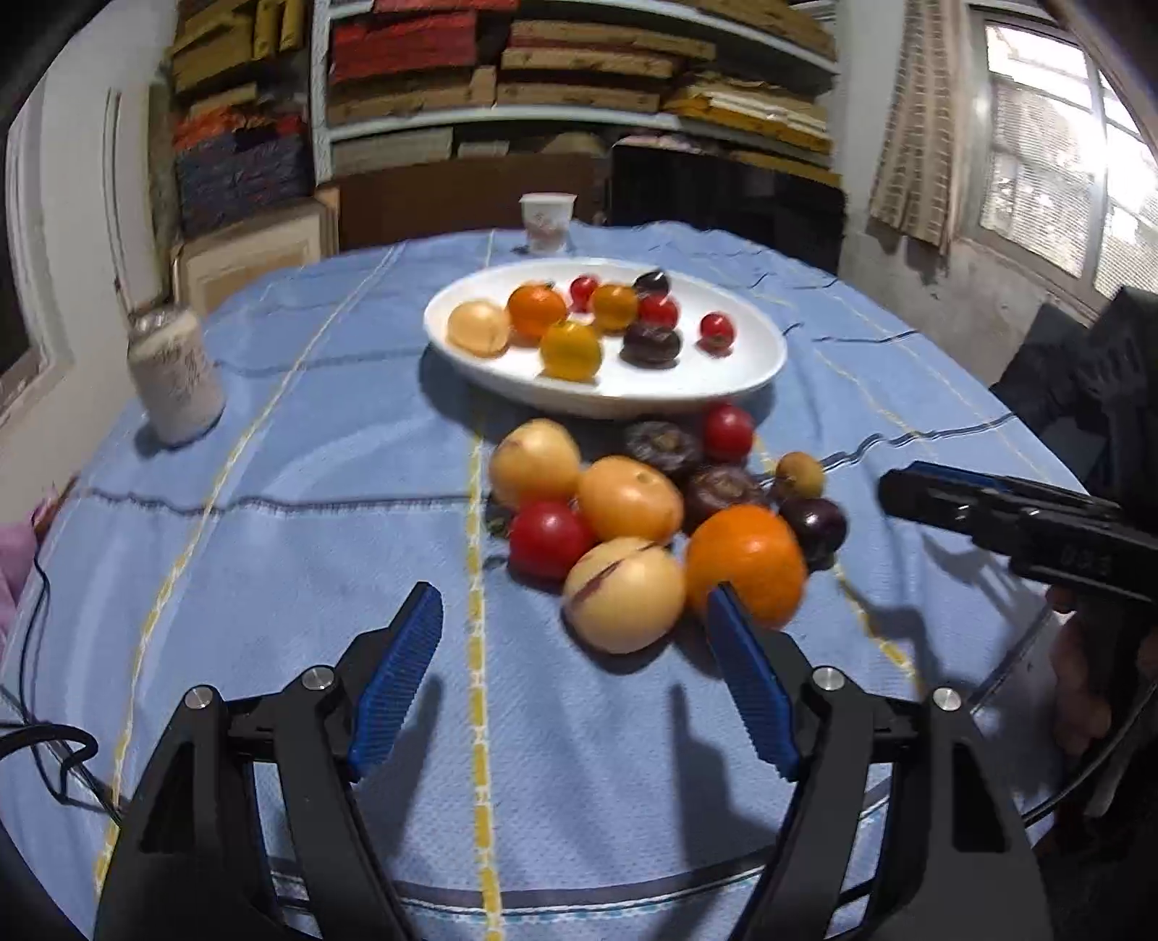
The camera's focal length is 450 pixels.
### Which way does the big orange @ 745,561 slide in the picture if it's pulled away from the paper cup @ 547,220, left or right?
Right

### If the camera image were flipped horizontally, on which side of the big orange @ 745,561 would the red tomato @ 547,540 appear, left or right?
Right

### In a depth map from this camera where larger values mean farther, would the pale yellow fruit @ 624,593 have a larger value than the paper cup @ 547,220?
No

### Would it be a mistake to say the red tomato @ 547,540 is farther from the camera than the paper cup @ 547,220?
Yes

